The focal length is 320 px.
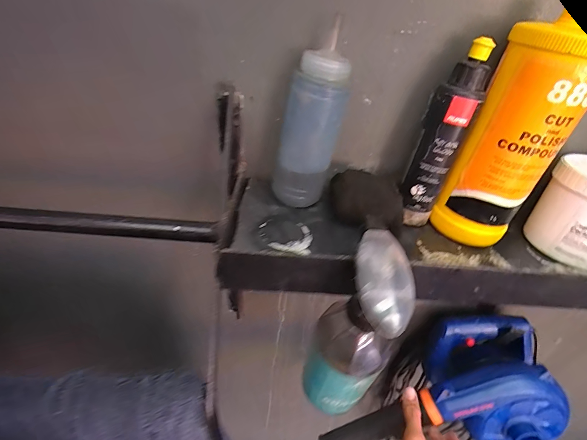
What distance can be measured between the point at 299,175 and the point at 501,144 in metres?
0.19

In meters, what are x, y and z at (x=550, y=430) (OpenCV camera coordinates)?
(0.367, 0.302, 0.462)

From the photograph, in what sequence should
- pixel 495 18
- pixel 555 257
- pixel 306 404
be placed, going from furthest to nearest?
pixel 306 404 > pixel 555 257 > pixel 495 18

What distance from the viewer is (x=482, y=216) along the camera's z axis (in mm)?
337

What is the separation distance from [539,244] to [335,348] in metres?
0.27

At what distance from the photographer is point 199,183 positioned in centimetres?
41.3

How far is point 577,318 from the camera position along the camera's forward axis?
587 mm

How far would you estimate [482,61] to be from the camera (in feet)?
0.96

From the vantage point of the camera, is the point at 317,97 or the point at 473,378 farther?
the point at 473,378

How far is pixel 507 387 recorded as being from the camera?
451 millimetres

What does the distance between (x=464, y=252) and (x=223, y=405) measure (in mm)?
673

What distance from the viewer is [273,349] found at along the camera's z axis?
0.63 metres

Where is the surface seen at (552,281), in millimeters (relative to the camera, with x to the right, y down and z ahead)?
(230, 55, 287)

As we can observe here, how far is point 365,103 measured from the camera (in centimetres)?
35.0

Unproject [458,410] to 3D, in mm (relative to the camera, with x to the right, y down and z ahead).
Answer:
(234, 269, 457)

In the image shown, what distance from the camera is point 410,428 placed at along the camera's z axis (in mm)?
412

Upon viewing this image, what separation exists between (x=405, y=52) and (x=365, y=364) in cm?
29.8

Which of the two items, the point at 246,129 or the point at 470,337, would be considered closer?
the point at 246,129

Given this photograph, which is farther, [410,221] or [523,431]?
[523,431]

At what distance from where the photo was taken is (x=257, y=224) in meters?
0.32

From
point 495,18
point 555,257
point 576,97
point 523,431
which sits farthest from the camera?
point 523,431

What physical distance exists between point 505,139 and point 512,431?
0.42 metres

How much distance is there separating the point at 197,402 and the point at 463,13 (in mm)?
429
